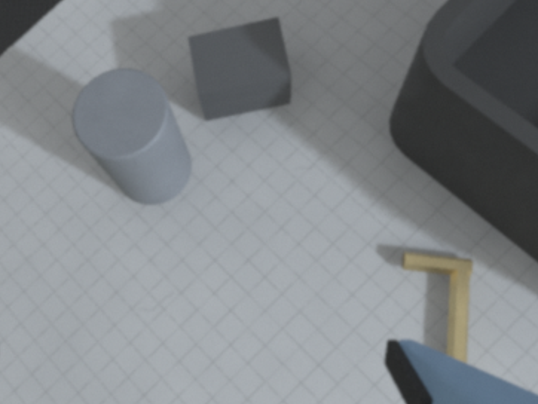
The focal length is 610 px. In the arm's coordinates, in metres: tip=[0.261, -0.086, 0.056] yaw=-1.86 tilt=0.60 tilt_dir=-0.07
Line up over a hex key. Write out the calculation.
Hex key: pixel (455, 294)
Where the gripper would land if it went straight down: (237, 362)
Gap right in the image ≈ 0.083 m
Gap up in the image ≈ 0.027 m
Image right, in the arm's axes = (cos(yaw), sin(yaw)) = (cos(-1.86), sin(-1.86)) = (-0.285, -0.958)
Image up, in the arm's axes = (-sin(yaw), cos(yaw)) = (0.958, -0.285)
Move = gap right × image right + gap up × image up = 0.083 × (-0.285, -0.958) + 0.027 × (0.958, -0.285) = (0.002, -0.087) m
New position = tip + move = (0.261, -0.086) + (0.002, -0.087) = (0.263, -0.173) m
Length of the move = √(0.002² + (-0.087)²) = 0.087 m
Lined up to begin with (within 0.02 m)? 0.087 ≥ 0.02, so no
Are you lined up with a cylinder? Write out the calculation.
Cylinder: pixel (133, 135)
Where the gripper would land if it went straight down: (237, 362)
Gap right in the image ≈ -0.032 m
Gap up in the image ≈ 0.073 m
Image right, in the arm's axes = (cos(yaw), sin(yaw)) = (cos(-1.86), sin(-1.86)) = (-0.285, -0.958)
Image up, in the arm's axes = (-sin(yaw), cos(yaw)) = (0.958, -0.285)
Move = gap right × image right + gap up × image up = -0.032 × (-0.285, -0.958) + 0.073 × (0.958, -0.285) = (0.079, 0.010) m
New position = tip + move = (0.261, -0.086) + (0.079, 0.010) = (0.340, -0.076) m
Length of the move = √(0.079² + 0.010²) = 0.080 m
Lined up (within 0.02 m)? 0.080 ≥ 0.02, so no
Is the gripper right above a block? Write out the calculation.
Block: pixel (241, 69)
Where the gripper would land if it went straight down: (237, 362)
Gap right in the image ≈ 0.003 m
Gap up in the image ≈ 0.115 m
Image right, in the arm's axes = (cos(yaw), sin(yaw)) = (cos(-1.86), sin(-1.86)) = (-0.285, -0.958)
Image up, in the arm's axes = (-sin(yaw), cos(yaw)) = (0.958, -0.285)
Move = gap right × image right + gap up × image up = 0.003 × (-0.285, -0.958) + 0.115 × (0.958, -0.285) = (0.109, -0.036) m
New position = tip + move = (0.261, -0.086) + (0.109, -0.036) = (0.370, -0.122) m
Length of the move = √(0.109² + (-0.036)²) = 0.115 m
Lined up (within 0.02 m)? 0.115 ≥ 0.02, so no
